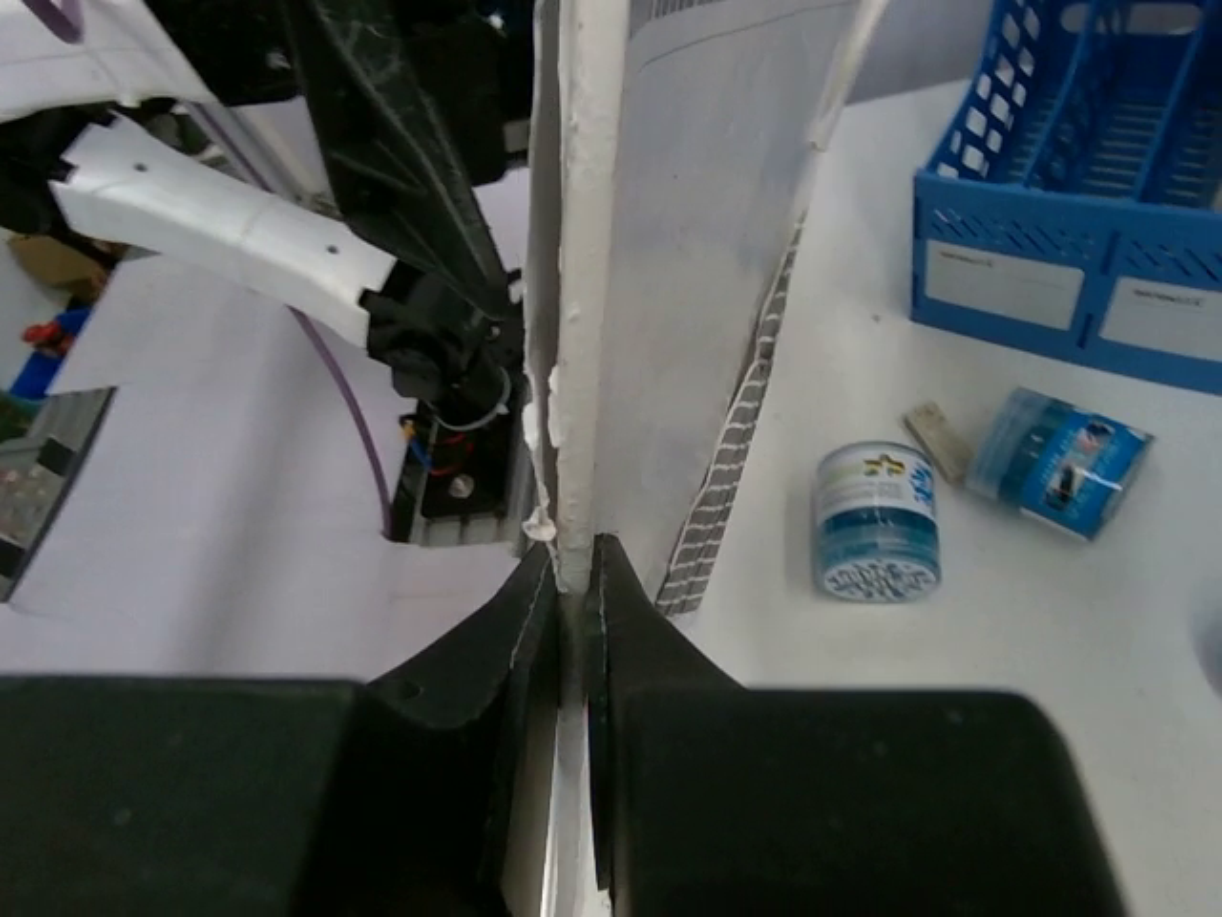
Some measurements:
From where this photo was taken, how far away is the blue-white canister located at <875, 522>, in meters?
Roughly 0.389 meters from the viewpoint.
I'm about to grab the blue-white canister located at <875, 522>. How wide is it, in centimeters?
The blue-white canister located at <875, 522>: about 6.4 centimeters.
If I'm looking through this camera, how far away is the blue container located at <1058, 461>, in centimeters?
The blue container located at <1058, 461> sits about 37.9 centimeters away.
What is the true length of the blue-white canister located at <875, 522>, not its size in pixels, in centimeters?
9.1 centimeters, roughly.
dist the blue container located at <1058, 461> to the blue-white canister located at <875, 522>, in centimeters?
Around 9.7 centimeters, point to point.
